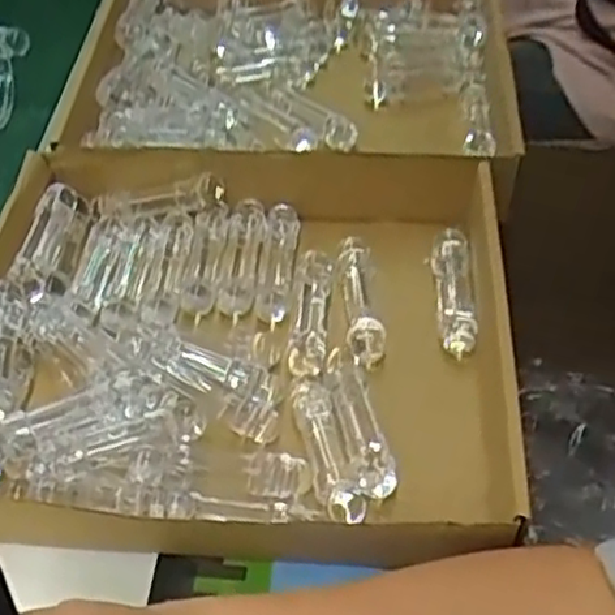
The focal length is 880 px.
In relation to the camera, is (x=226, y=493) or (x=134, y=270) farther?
(x=134, y=270)

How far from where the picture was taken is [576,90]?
2.928ft

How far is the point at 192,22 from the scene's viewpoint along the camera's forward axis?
2.509 ft

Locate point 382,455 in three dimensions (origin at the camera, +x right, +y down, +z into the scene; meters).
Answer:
(0.040, 0.078, 0.467)

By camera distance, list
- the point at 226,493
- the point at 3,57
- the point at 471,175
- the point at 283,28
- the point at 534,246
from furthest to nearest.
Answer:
the point at 534,246 > the point at 283,28 > the point at 3,57 > the point at 471,175 > the point at 226,493

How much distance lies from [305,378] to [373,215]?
16.1 centimetres

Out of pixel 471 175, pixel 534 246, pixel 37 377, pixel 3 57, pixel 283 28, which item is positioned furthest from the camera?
pixel 534 246

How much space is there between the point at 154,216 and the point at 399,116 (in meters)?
0.236

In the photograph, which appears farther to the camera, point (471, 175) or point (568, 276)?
point (568, 276)

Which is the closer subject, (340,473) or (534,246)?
(340,473)

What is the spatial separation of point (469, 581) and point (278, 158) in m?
0.325

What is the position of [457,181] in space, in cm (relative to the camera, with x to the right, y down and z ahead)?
(9.7, -8.1, 58.6)

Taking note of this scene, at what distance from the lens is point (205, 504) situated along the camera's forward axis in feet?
1.474

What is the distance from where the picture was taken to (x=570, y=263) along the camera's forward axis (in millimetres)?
901

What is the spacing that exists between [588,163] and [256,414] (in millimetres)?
465

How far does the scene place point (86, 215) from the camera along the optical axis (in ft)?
2.001

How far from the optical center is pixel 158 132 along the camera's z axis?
61.6 cm

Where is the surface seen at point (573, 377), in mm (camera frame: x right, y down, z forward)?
(299, 79, 1011)

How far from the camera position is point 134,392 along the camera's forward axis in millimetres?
473

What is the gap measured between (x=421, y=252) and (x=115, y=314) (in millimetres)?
220

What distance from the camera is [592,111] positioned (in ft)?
2.885

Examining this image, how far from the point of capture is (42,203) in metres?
0.581

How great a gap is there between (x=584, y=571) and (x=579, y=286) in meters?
0.580
